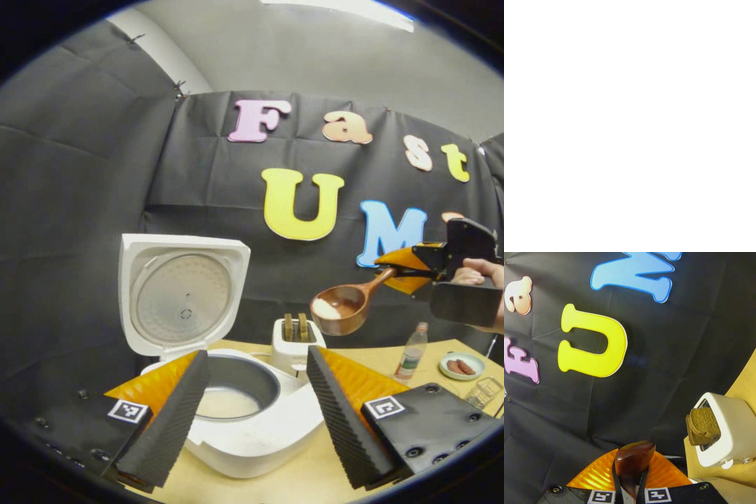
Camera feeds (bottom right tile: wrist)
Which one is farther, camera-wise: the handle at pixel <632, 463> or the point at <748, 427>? The point at <748, 427>, it's more distant.
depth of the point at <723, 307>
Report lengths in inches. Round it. It's roughly 16 inches from the lens.
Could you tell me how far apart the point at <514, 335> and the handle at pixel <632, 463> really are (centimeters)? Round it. Best guess: 85 centimeters.
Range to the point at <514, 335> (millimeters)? The point at <514, 335> sits about 596 millimeters away.
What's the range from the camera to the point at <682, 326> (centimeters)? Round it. 47 centimeters, roughly.
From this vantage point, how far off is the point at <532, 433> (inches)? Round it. Maybe 31 inches.
